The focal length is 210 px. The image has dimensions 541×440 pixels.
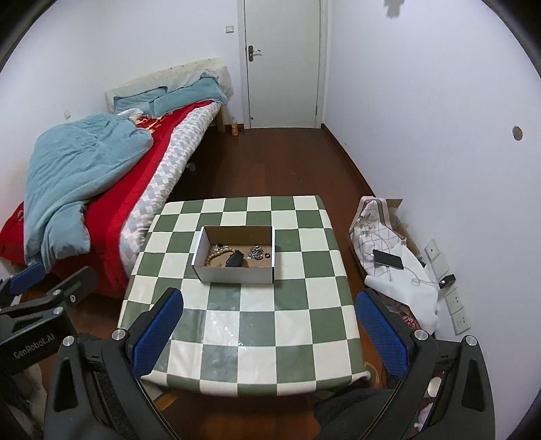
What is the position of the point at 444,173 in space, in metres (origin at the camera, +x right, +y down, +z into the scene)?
(0.738, -0.240, 0.622)

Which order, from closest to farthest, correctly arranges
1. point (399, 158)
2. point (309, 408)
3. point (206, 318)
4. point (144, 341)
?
1. point (144, 341)
2. point (206, 318)
3. point (309, 408)
4. point (399, 158)

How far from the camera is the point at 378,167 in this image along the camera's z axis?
1199mm

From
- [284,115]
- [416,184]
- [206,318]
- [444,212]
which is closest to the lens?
[206,318]

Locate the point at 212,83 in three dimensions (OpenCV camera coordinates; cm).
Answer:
(-57.9, -149.8, 169.1)

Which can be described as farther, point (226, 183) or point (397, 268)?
point (226, 183)

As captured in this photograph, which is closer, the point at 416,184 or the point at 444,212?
the point at 444,212

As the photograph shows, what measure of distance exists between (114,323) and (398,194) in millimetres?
1685

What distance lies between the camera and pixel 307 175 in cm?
159.1

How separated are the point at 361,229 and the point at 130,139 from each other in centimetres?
120.9

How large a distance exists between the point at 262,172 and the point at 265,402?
1.516 meters

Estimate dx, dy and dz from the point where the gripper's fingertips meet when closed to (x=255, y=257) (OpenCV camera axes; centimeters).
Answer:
(-3.5, 3.2, 39.7)

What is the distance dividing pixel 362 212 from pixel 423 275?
0.401 metres

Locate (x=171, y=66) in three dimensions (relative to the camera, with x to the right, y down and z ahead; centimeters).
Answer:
(-109.2, -182.3, 159.3)

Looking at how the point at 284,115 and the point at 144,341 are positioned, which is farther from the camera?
the point at 284,115

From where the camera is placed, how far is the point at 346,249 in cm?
110.3

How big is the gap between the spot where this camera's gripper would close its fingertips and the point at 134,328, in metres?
0.085

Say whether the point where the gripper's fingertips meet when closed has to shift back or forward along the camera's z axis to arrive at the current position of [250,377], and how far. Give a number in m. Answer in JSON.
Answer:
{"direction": "forward", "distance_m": 0.202}

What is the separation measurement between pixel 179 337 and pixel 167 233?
1.070 feet

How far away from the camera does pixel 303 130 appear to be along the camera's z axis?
7.489 ft

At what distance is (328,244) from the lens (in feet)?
1.821

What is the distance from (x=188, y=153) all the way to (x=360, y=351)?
1156 mm

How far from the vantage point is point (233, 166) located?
1697 millimetres

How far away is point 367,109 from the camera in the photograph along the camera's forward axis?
1.192 meters

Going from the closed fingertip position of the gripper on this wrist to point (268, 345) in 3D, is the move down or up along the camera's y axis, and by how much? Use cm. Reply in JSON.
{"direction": "down", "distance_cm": 19.9}

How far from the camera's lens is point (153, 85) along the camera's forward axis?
5.450 ft

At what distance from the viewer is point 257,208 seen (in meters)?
0.659
